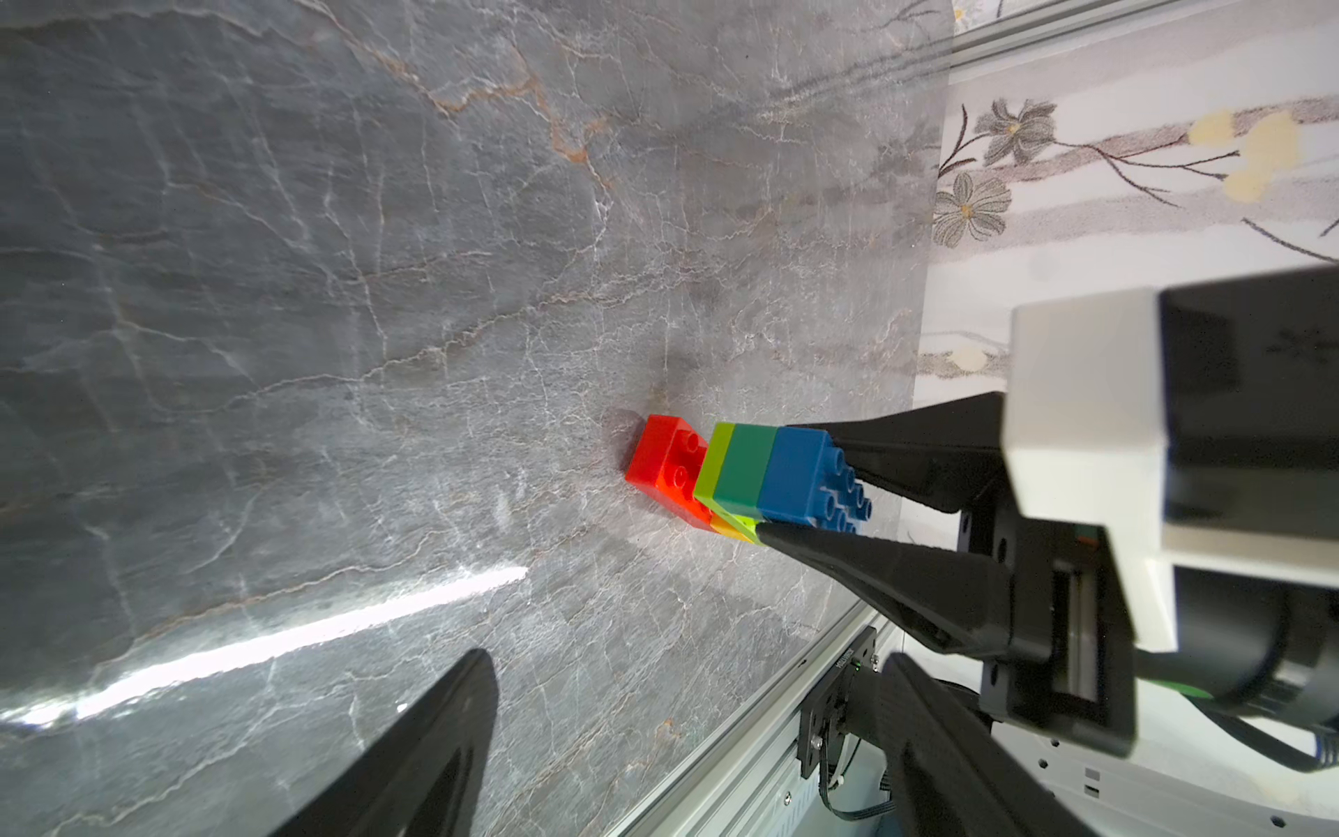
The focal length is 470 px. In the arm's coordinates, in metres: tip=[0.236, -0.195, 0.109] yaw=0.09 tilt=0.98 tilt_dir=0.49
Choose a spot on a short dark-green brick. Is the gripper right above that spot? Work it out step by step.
Short dark-green brick: pixel (747, 466)
Where the gripper would land: (438, 554)
Offset right in the image ≈ 0.093 m
Offset up in the image ≈ 0.018 m
Image right, in the arm's axes = (cos(yaw), sin(yaw)) = (cos(0.09), sin(0.09)) = (0.996, 0.090)
Image up, in the arm's axes = (-sin(yaw), cos(yaw)) = (-0.090, 0.996)
Move = offset right × image right + offset up × image up = 0.093 × (0.996, 0.090) + 0.018 × (-0.090, 0.996) = (0.091, 0.026) m
Target = tip + move = (0.236, -0.195) + (0.091, 0.026) = (0.327, -0.169) m
Distance to move = √(0.091² + 0.026²) = 0.095 m
Lined up (within 0.02 m)? 0.095 ≥ 0.02, so no
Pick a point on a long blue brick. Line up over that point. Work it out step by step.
Long blue brick: pixel (796, 472)
Where the gripper would land: (438, 554)
Offset right in the image ≈ 0.092 m
Offset up in the image ≈ 0.020 m
Image right, in the arm's axes = (cos(yaw), sin(yaw)) = (cos(0.09), sin(0.09)) = (0.996, 0.090)
Image up, in the arm's axes = (-sin(yaw), cos(yaw)) = (-0.090, 0.996)
Move = offset right × image right + offset up × image up = 0.092 × (0.996, 0.090) + 0.020 × (-0.090, 0.996) = (0.090, 0.028) m
Target = tip + move = (0.236, -0.195) + (0.090, 0.028) = (0.326, -0.167) m
Distance to move = √(0.090² + 0.028²) = 0.094 m
Already lined up (within 0.02 m)? 0.094 ≥ 0.02, so no
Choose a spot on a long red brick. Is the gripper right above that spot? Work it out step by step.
Long red brick: pixel (667, 464)
Where the gripper would land: (438, 554)
Offset right in the image ≈ 0.091 m
Offset up in the image ≈ 0.014 m
Image right, in the arm's axes = (cos(yaw), sin(yaw)) = (cos(0.09), sin(0.09)) = (0.996, 0.090)
Image up, in the arm's axes = (-sin(yaw), cos(yaw)) = (-0.090, 0.996)
Move = offset right × image right + offset up × image up = 0.091 × (0.996, 0.090) + 0.014 × (-0.090, 0.996) = (0.089, 0.022) m
Target = tip + move = (0.236, -0.195) + (0.089, 0.022) = (0.325, -0.173) m
Distance to move = √(0.089² + 0.022²) = 0.092 m
Lined up (within 0.02 m)? 0.092 ≥ 0.02, so no
